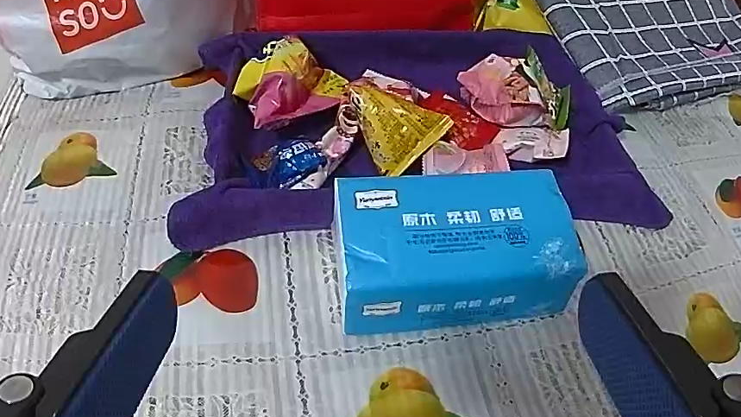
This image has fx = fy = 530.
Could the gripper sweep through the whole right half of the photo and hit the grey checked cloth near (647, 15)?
yes
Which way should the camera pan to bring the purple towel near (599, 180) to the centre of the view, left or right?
right
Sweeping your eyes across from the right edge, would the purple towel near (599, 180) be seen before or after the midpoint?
before
